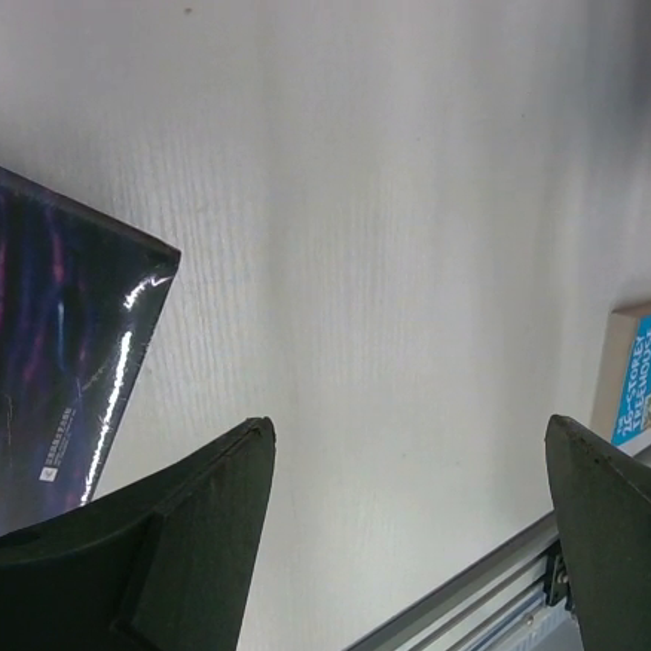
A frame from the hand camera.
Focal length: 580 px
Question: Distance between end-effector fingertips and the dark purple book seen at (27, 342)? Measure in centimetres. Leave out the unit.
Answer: 11.9

